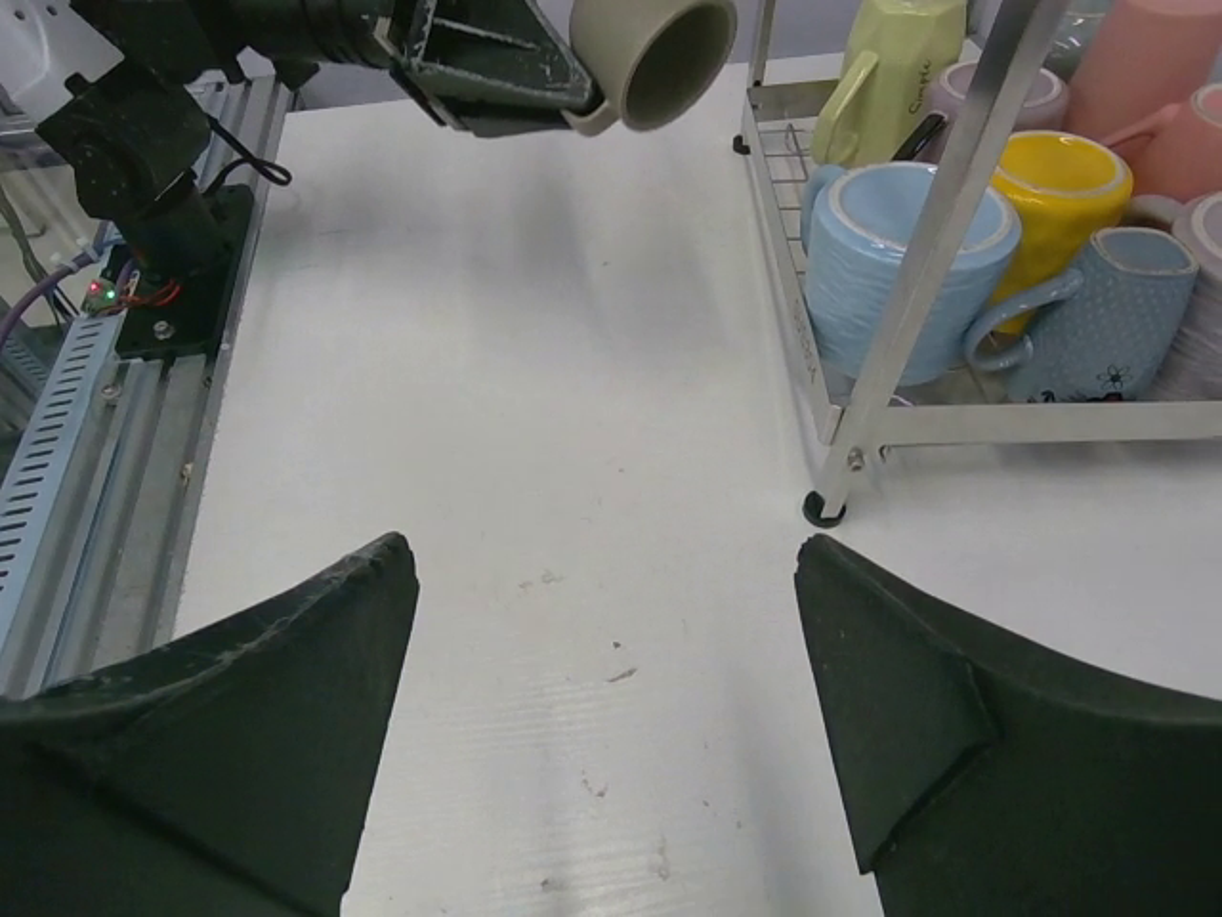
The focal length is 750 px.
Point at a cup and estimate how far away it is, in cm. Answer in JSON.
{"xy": [1096, 342], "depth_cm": 35.6}
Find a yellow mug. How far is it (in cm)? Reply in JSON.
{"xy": [1066, 186], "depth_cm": 38.9}
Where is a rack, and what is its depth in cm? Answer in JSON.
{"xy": [867, 415], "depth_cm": 35.0}
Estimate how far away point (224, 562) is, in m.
0.42
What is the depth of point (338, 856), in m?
0.11
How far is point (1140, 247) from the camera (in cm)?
34.8
